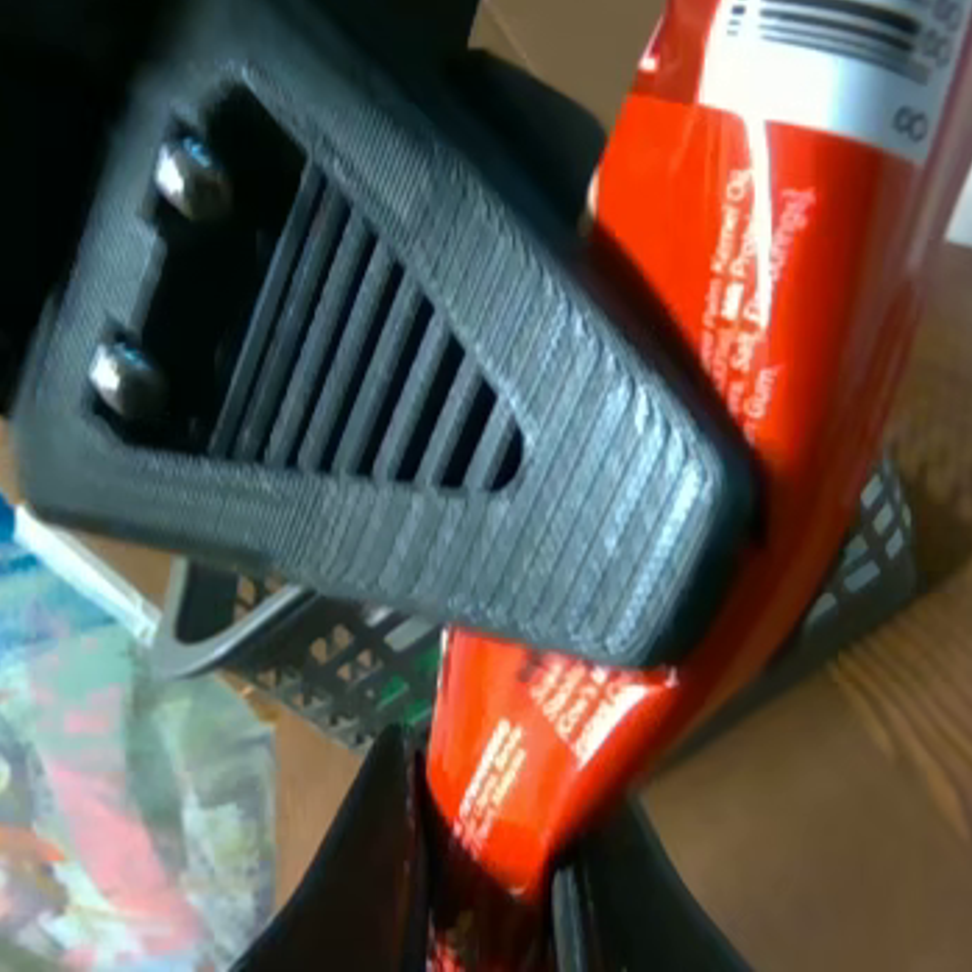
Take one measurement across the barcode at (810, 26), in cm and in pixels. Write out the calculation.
Actual size ≈ 1.4 cm
Opposite edges: (725, 26), (956, 26)
Size in the image = 956 − 725 = 231 px
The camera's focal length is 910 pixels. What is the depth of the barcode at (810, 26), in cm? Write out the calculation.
Depth = focal length × actual size / size in the image = 910 × 1.4 / 231 = 5.5 cm
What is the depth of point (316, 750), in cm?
85.8
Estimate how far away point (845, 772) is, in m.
0.505
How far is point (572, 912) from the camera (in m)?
0.065
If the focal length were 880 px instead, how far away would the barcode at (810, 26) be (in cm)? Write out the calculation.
Depth = focal length × actual size / size in the image = 880 × 1.4 / 231 = 5.3 cm
